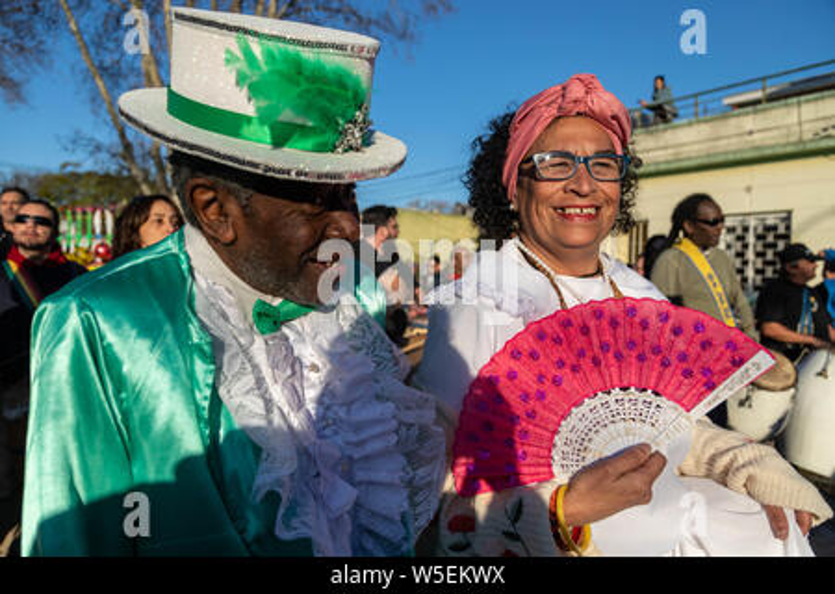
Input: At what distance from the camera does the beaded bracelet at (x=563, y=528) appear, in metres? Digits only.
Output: 0.79
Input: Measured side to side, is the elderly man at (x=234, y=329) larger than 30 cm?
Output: Yep.
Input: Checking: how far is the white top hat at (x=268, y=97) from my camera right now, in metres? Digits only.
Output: 0.72
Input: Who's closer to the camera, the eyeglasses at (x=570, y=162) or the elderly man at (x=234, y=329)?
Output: elderly man
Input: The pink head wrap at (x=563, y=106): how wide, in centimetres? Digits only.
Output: 17
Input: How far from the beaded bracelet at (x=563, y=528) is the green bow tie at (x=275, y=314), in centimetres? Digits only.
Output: 41
